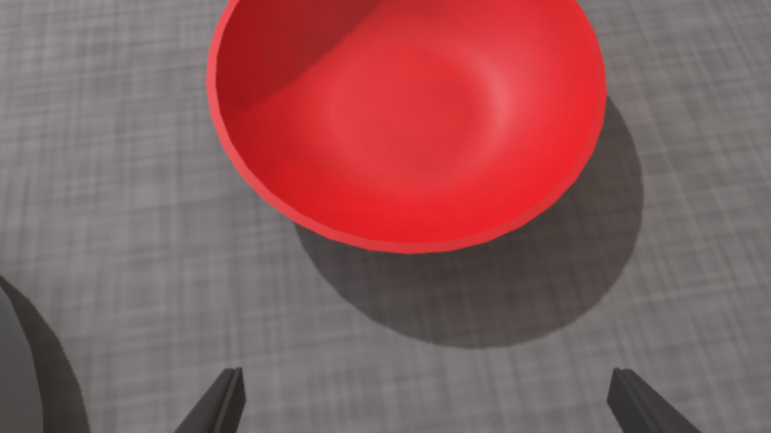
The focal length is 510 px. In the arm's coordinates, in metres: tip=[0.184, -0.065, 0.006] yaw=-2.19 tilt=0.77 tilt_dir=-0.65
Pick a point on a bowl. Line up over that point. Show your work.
Bowl: pixel (407, 89)
Going straight down, the gripper lands at: (404, 386)
Offset right in the picture ≈ 0.003 m
Offset up in the picture ≈ 0.111 m
Picture right, in the arm's axes = (cos(yaw), sin(yaw)) = (cos(-2.19), sin(-2.19)) = (-0.580, -0.814)
Picture up, in the arm's axes = (-sin(yaw), cos(yaw)) = (0.814, -0.580)
Move = offset right * picture right + offset up * picture up = 0.003 * (-0.580, -0.814) + 0.111 * (0.814, -0.580) = (0.089, -0.067) m
Goal = tip + move = (0.184, -0.065) + (0.089, -0.067) = (0.273, -0.132) m
Distance to move = sqrt(0.089^2 + (-0.067)^2) = 0.111 m
Lined up already (within 0.02 m)? 0.111 >= 0.02, so no
